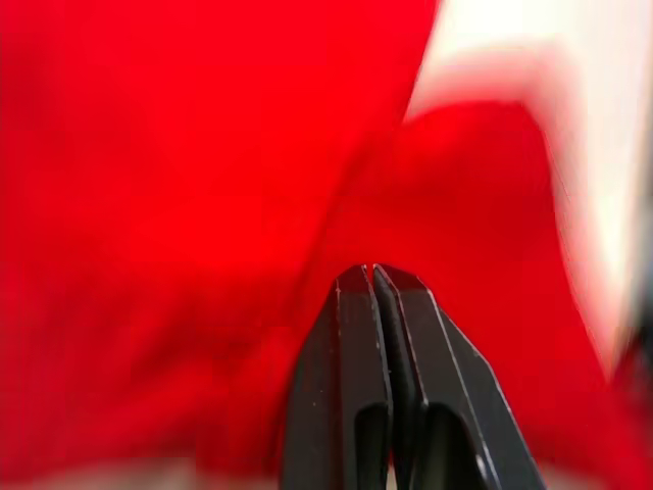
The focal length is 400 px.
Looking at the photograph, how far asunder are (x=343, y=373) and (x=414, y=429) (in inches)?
0.53

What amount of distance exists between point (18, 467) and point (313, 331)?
88 mm

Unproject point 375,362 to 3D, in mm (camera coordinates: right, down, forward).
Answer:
(7, 18, 59)

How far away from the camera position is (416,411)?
0.057 meters

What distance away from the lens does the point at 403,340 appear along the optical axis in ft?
0.214

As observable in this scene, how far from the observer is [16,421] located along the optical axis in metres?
0.100

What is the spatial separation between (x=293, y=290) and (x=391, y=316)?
0.031 metres

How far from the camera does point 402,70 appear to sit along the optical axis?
0.372ft

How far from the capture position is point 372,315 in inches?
2.63

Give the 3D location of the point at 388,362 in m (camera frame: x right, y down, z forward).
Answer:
(0.010, 0.020, 0.066)

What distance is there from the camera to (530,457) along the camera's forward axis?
5.2 cm

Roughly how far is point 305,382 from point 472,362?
0.027 metres

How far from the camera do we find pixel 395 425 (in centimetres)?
6.3

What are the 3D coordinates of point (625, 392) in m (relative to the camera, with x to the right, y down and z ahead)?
(0.075, 0.037, 0.099)

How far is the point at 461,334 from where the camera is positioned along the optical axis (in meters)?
0.070

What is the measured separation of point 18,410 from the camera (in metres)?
0.100
